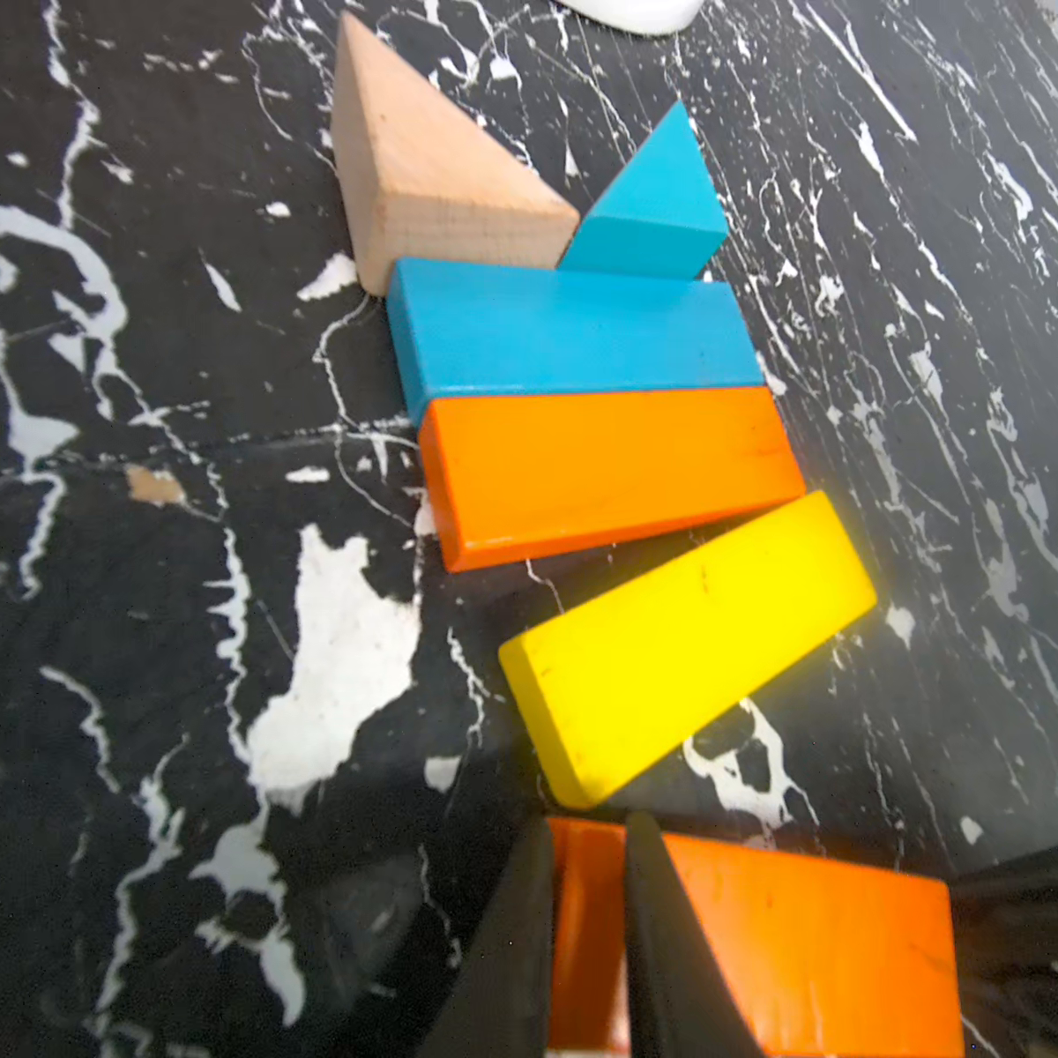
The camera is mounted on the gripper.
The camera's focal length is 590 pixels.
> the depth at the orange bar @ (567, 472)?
11.8 cm.
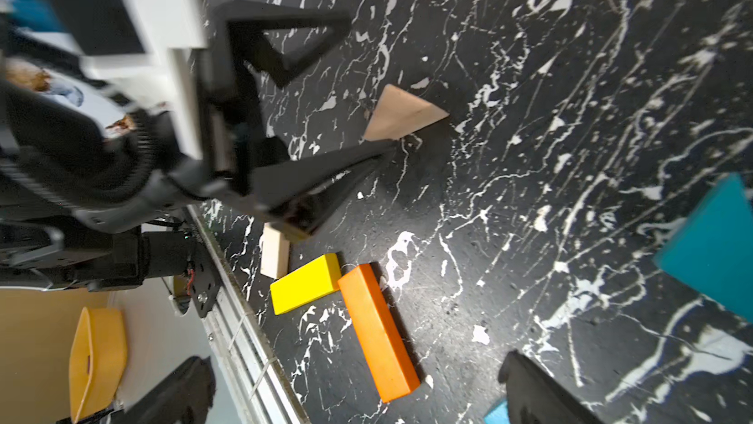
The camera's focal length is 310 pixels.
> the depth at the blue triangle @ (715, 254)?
11.3 cm.
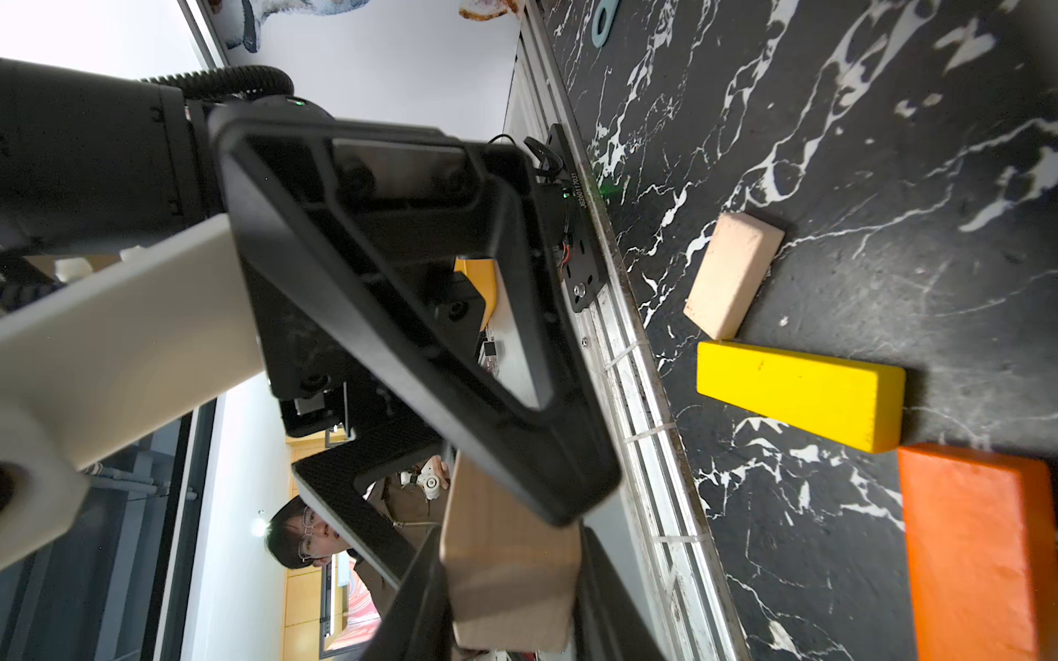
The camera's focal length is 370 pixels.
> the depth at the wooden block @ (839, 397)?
14.8 cm.
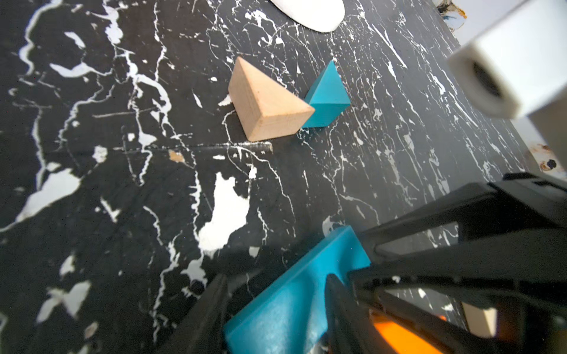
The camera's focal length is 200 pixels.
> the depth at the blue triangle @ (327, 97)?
13.9 cm.
